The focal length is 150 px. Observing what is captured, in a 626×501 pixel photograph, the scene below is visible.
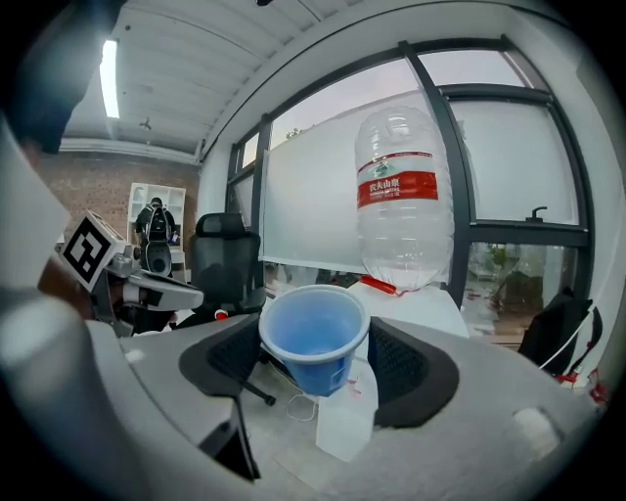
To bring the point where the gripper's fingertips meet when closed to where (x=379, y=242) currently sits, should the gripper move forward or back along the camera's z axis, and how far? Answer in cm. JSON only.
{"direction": "forward", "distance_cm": 19.2}

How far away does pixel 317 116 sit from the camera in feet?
3.457

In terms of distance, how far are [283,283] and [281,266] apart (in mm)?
168

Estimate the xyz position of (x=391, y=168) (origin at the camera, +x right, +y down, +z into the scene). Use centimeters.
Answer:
(15.3, -15.3, 24.9)

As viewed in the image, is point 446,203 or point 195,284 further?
point 195,284

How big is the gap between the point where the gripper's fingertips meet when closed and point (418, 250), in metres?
0.255

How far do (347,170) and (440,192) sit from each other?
0.804 m

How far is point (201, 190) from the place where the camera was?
6.967 feet

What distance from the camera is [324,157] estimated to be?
1020 millimetres

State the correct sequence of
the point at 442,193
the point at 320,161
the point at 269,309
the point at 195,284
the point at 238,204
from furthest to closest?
the point at 238,204 → the point at 320,161 → the point at 195,284 → the point at 442,193 → the point at 269,309

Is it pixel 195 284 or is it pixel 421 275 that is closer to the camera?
pixel 421 275

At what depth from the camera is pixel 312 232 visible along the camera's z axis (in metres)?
1.126

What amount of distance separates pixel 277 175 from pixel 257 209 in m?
0.406

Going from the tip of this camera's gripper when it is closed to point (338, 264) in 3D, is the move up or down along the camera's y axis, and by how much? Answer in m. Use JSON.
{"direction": "down", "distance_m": 0.066}

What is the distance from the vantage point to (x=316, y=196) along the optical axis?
1082mm

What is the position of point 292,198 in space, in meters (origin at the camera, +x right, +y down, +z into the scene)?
(-0.176, -0.426, 1.236)

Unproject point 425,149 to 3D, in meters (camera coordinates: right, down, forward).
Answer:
(0.222, -0.194, 0.217)

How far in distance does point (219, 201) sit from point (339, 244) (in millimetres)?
1929

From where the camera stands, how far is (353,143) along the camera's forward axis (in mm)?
868

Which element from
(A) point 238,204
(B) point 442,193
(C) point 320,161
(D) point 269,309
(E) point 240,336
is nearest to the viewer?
(E) point 240,336

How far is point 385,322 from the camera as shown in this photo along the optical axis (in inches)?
2.82

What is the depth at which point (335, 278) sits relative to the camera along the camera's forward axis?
105.1 centimetres

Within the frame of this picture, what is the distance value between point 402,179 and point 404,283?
0.207 metres

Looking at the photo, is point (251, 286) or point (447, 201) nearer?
point (447, 201)

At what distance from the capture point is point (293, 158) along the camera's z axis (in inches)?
47.87

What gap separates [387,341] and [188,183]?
341.5 cm

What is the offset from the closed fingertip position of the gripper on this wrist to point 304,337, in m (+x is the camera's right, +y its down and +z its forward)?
(0.000, 0.018, -0.001)
